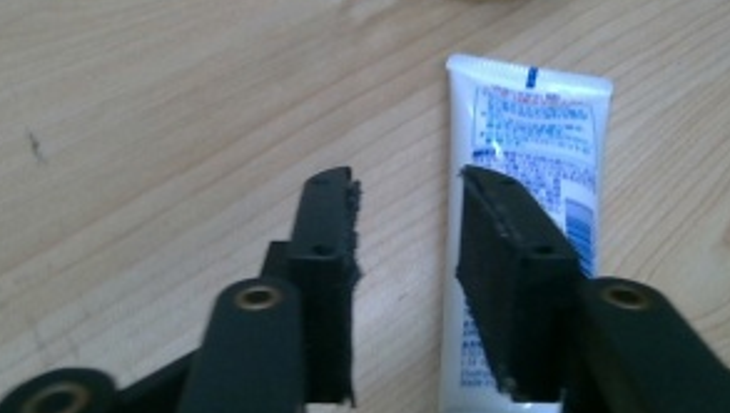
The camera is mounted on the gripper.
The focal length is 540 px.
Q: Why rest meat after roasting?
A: Resting lets the juices settle, so less is lost when the meat is cut.
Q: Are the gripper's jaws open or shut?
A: Open, with a gap between them.
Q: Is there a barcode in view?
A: Yes, there is a barcode printed on the packaging.
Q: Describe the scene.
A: A white tube with blue printed text lies on a light wooden surface. Two black gripper jaws reach in from the bottom of the view, and the right one partly covers the tube.
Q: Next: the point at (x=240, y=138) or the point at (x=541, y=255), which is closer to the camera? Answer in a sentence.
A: In the comparison between the point at (x=240, y=138) and the point at (x=541, y=255), the closer to the camera is the point at (x=541, y=255).
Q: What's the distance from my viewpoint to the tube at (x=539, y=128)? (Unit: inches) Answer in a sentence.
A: The distance between the lens and the tube at (x=539, y=128) is 7.2 inches.
